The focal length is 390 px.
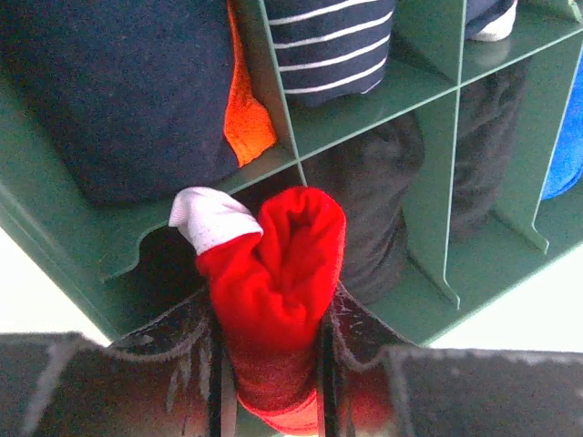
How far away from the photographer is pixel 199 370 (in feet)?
0.213

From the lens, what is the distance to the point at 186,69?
0.091 m

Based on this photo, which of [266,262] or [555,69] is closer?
[266,262]

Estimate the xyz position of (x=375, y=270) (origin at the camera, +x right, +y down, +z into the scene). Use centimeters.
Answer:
(3.9, 2.4, 18.0)

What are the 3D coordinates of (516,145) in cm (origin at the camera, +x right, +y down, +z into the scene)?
(11.1, -3.6, 19.1)

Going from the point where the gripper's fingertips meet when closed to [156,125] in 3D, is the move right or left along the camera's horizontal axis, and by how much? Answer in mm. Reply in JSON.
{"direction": "left", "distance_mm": 29}

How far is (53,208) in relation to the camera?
7.9cm

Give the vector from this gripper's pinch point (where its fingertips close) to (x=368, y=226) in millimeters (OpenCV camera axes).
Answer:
(34, -15, 7)

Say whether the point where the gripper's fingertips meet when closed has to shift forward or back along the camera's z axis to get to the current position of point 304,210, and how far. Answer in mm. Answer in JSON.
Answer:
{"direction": "back", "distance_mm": 41}

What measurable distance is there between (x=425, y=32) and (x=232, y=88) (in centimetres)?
7.0

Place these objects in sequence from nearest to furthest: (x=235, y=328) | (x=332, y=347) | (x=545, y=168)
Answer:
(x=332, y=347), (x=235, y=328), (x=545, y=168)

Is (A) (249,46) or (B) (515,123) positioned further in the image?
(B) (515,123)

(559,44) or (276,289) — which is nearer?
(276,289)

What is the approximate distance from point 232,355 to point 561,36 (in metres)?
0.159

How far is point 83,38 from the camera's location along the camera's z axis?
7.9 cm

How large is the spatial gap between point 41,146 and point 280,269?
6.1 cm

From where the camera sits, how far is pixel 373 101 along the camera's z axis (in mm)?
129

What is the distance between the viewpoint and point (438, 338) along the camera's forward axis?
0.190 meters

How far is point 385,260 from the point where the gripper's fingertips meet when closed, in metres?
0.056

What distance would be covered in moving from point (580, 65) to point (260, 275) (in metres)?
0.175

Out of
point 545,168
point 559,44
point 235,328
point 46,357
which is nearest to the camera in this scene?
point 46,357

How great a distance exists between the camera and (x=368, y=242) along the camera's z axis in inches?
6.42

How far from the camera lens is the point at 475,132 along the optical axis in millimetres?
160

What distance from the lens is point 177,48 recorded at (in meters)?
0.088

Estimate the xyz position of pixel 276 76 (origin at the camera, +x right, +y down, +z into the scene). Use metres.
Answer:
(-0.004, -0.037, 0.102)

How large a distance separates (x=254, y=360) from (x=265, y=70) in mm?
75
